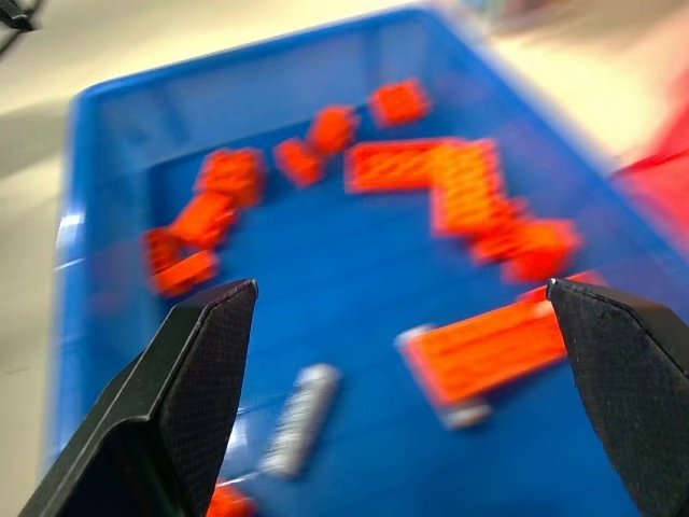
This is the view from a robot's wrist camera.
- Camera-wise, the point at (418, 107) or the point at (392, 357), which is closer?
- The point at (392, 357).
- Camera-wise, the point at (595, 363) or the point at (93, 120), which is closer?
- The point at (595, 363).
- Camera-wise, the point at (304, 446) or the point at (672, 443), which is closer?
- The point at (672, 443).
